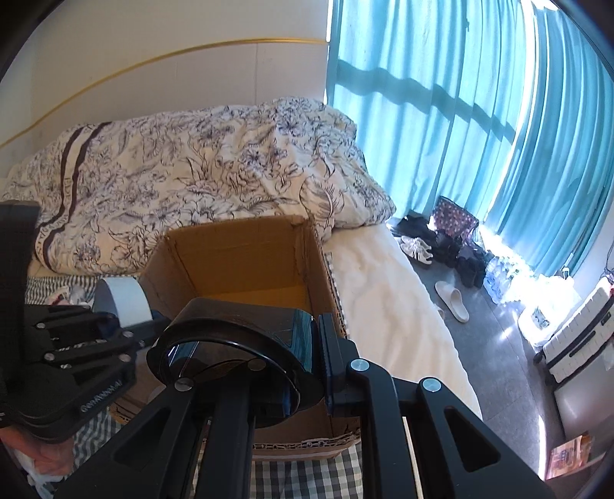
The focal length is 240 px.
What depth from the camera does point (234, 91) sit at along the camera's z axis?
0.88 meters

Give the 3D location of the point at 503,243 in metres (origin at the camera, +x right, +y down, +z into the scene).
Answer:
(1.665, -0.119, 1.491)

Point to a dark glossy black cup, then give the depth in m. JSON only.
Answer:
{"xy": [238, 345], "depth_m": 0.078}

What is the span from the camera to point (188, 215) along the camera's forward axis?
455 millimetres

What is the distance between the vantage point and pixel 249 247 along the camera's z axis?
0.34 meters

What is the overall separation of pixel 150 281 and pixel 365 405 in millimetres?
294

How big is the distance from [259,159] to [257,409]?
20.53 inches

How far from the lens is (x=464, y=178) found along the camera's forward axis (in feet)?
4.65

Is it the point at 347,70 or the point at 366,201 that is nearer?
the point at 366,201

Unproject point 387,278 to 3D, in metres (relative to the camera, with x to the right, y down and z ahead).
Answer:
(0.157, 0.039, 0.446)

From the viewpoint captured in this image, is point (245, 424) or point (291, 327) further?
point (291, 327)

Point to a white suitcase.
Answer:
[576, 338]

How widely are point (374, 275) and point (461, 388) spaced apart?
0.27 meters

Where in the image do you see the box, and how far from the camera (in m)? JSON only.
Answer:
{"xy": [245, 253], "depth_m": 0.349}

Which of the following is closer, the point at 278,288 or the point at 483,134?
the point at 278,288

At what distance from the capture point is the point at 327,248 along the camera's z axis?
49.3cm

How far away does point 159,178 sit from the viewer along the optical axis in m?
0.54

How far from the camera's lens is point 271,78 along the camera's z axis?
0.86m

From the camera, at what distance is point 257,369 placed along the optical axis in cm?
7.8

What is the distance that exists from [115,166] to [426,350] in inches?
38.62

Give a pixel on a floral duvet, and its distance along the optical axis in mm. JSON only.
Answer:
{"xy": [200, 180], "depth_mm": 533}
